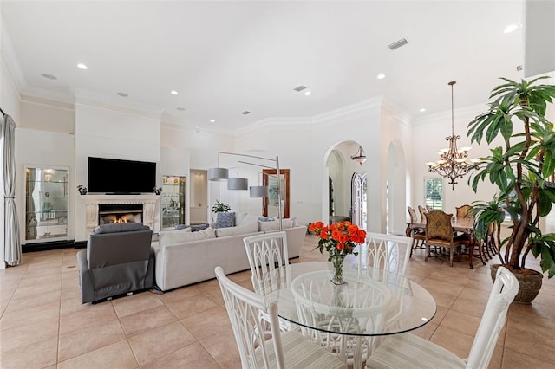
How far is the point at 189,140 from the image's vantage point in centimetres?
863

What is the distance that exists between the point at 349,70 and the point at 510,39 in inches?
95.6

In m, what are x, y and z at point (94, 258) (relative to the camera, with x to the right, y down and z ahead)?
(-2.27, 0.92, 3.04)

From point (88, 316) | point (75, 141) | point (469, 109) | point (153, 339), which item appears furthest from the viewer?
point (469, 109)

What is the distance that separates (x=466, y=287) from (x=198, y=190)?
327 inches

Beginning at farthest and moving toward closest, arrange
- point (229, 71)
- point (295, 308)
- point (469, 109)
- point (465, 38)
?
point (469, 109)
point (229, 71)
point (465, 38)
point (295, 308)

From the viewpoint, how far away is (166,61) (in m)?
4.55

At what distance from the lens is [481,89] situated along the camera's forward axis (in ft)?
19.0

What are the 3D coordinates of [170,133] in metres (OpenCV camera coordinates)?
(-3.60, -1.70, 8.23)

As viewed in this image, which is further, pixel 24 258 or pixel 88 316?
pixel 24 258

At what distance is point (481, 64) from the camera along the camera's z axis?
463cm

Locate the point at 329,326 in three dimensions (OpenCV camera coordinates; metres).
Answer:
(0.32, 0.87, 1.50)

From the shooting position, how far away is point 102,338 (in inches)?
93.9

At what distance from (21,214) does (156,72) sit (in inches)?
177

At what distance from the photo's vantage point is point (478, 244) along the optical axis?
4926mm

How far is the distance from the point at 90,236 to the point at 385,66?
5466mm

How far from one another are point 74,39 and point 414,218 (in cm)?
768

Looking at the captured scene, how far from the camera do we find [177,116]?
7.85 m

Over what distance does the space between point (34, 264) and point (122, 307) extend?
320cm

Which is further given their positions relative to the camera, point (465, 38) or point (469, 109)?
point (469, 109)

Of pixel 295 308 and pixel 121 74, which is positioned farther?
pixel 121 74

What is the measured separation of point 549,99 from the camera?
278cm

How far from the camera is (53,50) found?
425 cm
